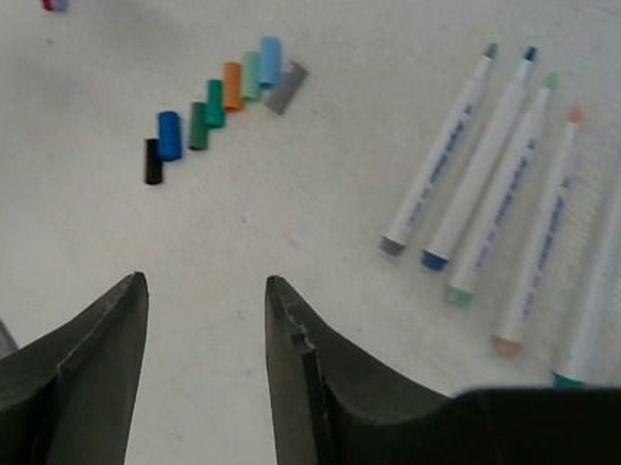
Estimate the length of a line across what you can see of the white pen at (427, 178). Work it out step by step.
Actual size ≈ 11.4 cm
Edge pixels: (389, 253), (497, 45)
Apparent size = √((497 − 389)² + (253 − 45)²) = 234 px
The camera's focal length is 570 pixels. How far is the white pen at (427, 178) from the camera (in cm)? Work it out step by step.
Distance = focal length × actual size / apparent size = 570 × 11.4 / 234 = 27.8 cm
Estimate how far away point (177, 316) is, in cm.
36.4
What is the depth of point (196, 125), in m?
0.367
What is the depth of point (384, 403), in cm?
7.0
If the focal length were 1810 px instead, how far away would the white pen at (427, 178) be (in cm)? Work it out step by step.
Distance = focal length × actual size / apparent size = 1810 × 11.4 / 234 = 88.2 cm
